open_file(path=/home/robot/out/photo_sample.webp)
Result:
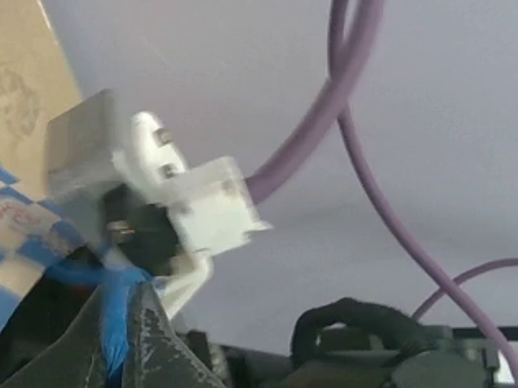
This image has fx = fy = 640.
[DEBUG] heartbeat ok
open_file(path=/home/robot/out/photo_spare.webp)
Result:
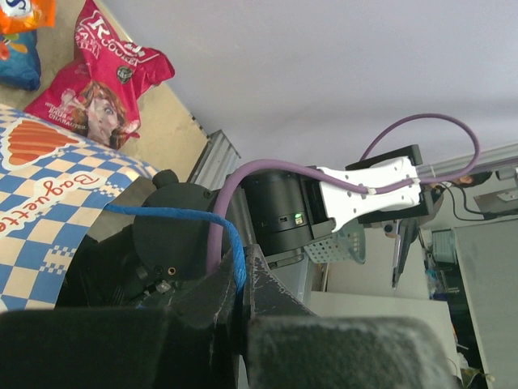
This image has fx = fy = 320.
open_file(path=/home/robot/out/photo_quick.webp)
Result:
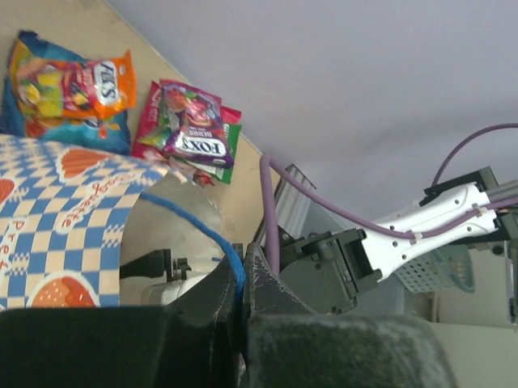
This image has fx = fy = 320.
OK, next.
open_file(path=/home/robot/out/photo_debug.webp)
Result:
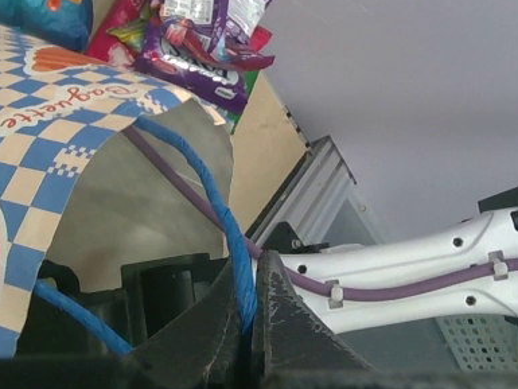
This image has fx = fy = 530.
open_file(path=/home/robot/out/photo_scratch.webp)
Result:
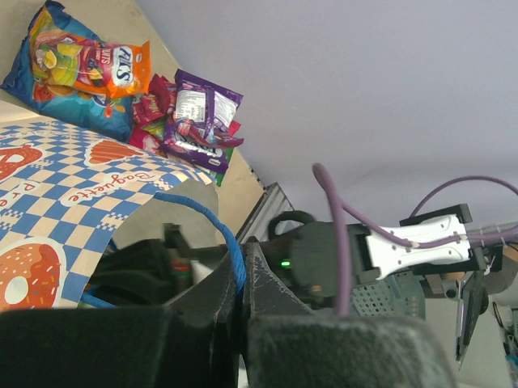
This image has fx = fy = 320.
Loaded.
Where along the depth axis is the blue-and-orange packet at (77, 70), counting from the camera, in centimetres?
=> 43.3 centimeters
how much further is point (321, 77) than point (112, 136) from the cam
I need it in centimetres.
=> 15.5 centimeters
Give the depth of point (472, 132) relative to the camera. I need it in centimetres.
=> 61.1 centimeters
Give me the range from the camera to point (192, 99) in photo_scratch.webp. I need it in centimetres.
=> 53.9 centimeters
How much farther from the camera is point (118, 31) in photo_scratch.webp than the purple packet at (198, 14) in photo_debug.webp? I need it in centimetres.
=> 8.4 centimeters
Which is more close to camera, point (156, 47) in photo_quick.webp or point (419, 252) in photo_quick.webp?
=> point (419, 252) in photo_quick.webp
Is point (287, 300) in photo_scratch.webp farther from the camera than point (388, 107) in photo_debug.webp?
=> no
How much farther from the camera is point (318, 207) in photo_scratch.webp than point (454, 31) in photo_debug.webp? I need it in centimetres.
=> 21.3 centimeters
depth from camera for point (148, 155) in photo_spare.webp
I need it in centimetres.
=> 61.1 centimeters
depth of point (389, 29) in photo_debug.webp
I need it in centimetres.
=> 69.7 centimeters
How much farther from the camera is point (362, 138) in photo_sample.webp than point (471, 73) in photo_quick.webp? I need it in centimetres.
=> 19.0 centimeters
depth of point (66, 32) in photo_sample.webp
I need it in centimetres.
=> 76.3 centimeters
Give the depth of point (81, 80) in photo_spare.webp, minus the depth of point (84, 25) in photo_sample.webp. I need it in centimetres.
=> -31.3 centimeters
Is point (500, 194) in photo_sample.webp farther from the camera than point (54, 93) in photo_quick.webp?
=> yes
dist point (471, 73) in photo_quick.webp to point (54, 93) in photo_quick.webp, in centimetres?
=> 66.6 centimeters
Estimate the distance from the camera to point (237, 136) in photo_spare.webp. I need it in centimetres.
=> 82.9 centimeters
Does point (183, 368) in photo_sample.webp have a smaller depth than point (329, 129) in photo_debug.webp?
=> yes
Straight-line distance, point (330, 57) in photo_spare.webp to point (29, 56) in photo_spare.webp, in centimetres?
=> 50.5 centimeters
